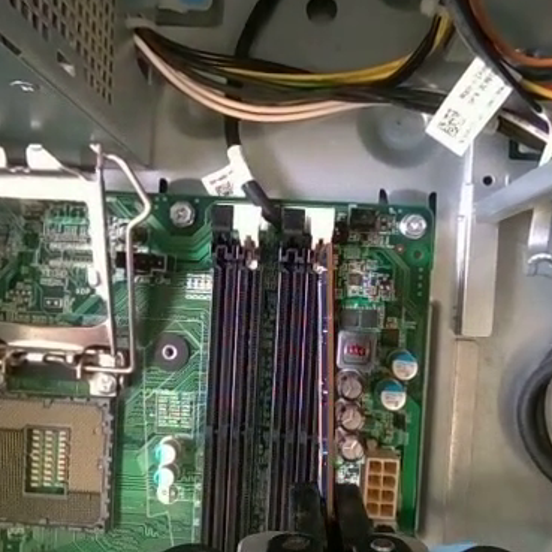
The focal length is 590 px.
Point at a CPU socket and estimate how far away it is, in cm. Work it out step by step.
Pixel: (45, 462)
Edge pixels: (45, 524), (50, 398)
Size in pixels = sqrt((50 - 45)^2 + (524 - 398)^2) = 126 px
Actual size ≈ 4.0 cm
Depth = focal length * actual size / size in pixels = 590 * 4.0 / 126 = 18.7 cm
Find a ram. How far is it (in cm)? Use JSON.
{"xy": [325, 374], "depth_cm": 17.9}
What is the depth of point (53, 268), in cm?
18.8
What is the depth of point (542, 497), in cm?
20.1
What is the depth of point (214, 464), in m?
0.183
